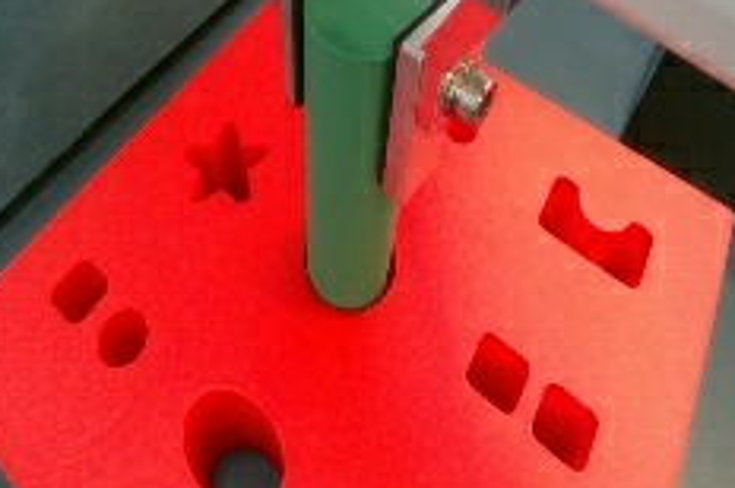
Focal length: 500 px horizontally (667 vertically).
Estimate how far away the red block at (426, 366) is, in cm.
18.0
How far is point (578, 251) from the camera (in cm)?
21.6
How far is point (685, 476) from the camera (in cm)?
20.8
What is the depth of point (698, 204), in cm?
20.9
